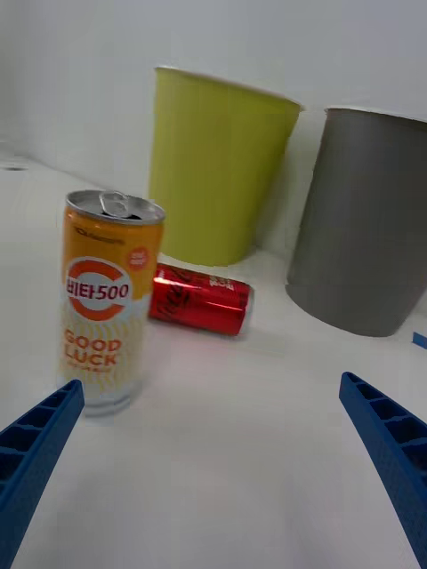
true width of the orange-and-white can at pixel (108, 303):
5 centimeters
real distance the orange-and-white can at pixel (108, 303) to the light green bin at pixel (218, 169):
29 centimeters
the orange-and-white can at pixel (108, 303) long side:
14 centimeters
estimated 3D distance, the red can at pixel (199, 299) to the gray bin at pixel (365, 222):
19 centimeters
